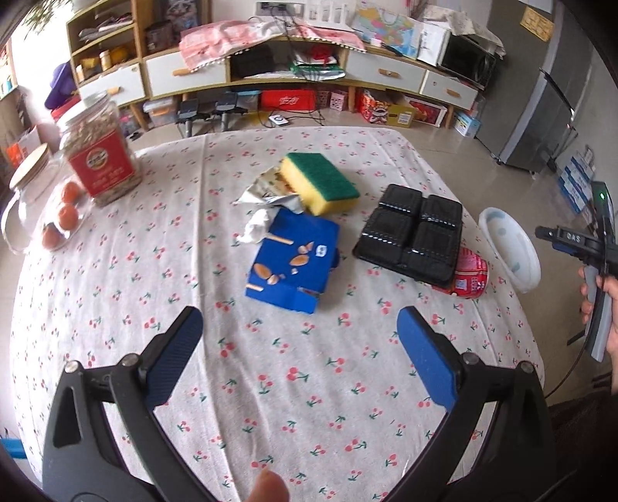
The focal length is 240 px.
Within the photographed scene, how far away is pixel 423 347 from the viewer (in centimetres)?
8.0

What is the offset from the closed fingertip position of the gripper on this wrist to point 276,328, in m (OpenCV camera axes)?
(-0.020, 0.041, 0.071)

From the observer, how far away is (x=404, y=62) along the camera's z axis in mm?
856

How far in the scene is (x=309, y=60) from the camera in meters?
0.88

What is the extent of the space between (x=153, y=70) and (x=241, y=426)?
1.19m

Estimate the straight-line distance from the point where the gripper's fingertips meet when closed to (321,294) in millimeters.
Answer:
96

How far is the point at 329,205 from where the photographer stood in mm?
246

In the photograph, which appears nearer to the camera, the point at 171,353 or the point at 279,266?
the point at 171,353

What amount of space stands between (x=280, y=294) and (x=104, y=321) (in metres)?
0.19

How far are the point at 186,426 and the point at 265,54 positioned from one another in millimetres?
1266

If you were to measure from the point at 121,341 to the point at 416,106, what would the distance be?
1.59 m

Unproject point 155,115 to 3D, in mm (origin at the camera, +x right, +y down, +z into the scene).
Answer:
(-709, -632, 897)

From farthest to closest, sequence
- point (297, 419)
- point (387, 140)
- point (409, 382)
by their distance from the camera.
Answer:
point (387, 140) > point (409, 382) > point (297, 419)

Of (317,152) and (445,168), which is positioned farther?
(445,168)

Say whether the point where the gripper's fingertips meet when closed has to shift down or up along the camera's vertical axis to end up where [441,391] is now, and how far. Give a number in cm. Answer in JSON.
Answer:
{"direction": "down", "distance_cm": 1.7}

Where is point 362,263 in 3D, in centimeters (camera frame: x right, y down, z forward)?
(6.8, 2.2, 24.7)

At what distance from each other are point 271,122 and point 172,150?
777 mm

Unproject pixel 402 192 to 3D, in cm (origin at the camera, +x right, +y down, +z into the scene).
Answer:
(12.2, -5.9, 25.9)

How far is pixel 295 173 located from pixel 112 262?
0.24m

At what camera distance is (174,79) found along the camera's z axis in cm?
75.5

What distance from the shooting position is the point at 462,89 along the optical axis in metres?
0.96

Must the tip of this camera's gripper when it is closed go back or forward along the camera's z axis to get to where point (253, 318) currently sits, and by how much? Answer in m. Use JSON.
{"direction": "forward", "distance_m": 0.075}

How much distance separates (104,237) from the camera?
0.23 metres

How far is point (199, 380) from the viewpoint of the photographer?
0.16 metres

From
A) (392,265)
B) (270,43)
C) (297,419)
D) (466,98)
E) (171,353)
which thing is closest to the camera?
(171,353)

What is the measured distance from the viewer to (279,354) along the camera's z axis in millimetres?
188
